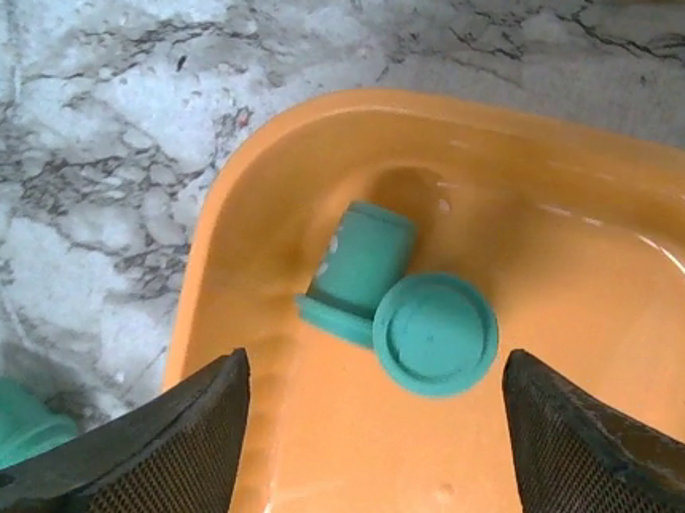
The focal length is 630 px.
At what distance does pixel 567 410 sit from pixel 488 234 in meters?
0.113

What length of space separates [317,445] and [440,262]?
3.27 inches

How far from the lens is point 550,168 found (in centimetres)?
17.2

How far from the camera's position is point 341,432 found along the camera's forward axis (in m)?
0.229

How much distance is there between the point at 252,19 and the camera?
9.46 inches

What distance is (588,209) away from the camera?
0.195 metres

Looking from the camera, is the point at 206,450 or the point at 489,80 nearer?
the point at 206,450

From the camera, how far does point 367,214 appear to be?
19.9 centimetres

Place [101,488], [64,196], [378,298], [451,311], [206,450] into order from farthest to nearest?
[64,196] > [378,298] > [451,311] > [206,450] > [101,488]

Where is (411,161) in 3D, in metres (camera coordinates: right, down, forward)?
(0.023, -0.031, 0.209)

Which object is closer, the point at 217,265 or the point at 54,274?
the point at 217,265

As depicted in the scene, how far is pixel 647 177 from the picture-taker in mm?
143

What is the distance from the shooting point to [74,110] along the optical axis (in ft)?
0.877

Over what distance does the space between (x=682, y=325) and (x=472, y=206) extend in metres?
0.077

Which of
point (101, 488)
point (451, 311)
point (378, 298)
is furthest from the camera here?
point (378, 298)

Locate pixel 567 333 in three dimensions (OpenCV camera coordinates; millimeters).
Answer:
(75, 26, 202)

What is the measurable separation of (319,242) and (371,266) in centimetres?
3.2

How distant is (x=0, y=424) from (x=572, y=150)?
0.769 feet

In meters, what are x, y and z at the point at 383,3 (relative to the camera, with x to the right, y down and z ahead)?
(0.014, -0.088, 0.224)

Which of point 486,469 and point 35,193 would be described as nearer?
point 486,469

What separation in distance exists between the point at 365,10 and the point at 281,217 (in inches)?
3.36

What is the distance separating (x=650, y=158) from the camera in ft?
0.450

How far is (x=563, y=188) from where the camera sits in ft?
0.628
